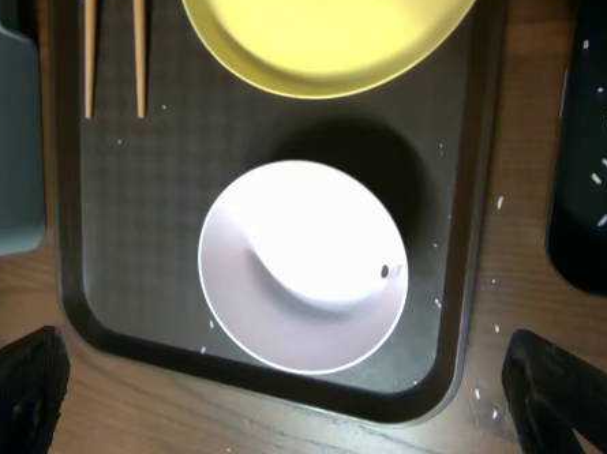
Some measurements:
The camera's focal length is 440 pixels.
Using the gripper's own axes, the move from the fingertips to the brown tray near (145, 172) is 10 cm left, 4 cm down and 23 cm forward.
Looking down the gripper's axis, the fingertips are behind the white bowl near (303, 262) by 18 cm.
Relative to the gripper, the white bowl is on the right.
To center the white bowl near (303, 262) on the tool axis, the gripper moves 1 cm right and 8 cm down.
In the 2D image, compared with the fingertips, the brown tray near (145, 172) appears higher.
